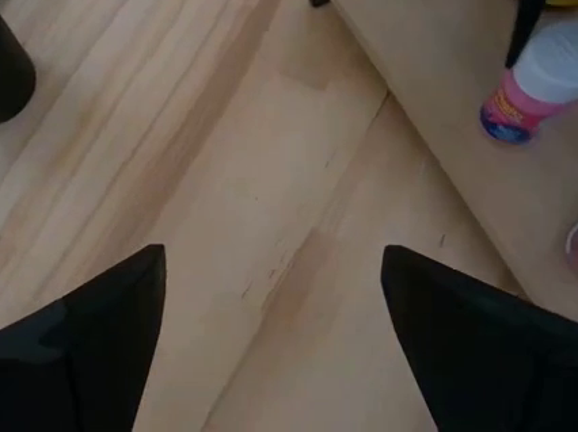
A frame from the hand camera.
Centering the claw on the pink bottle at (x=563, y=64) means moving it 15 cm to the right and 4 cm up.
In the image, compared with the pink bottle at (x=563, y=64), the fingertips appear lower.
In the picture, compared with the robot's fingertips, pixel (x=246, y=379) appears lower.
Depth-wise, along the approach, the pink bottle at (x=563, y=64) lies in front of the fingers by 13 cm.
